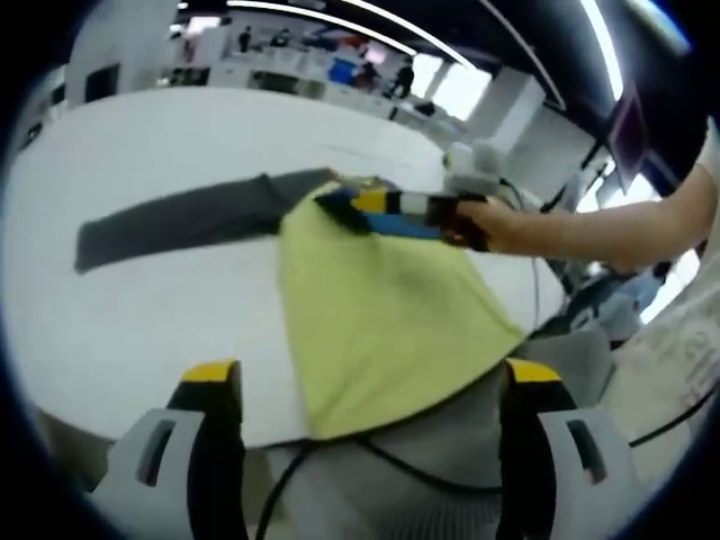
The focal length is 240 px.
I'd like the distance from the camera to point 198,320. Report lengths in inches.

I'd estimate 7.0 in.

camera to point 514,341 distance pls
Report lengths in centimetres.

Roughly 33.7 cm from the viewpoint.

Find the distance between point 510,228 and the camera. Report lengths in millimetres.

Roughly 250 mm.

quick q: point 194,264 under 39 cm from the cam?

Yes

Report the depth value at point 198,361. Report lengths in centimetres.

Depth: 15.3 cm.

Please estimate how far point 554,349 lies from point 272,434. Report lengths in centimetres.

Approximately 40.9 cm.

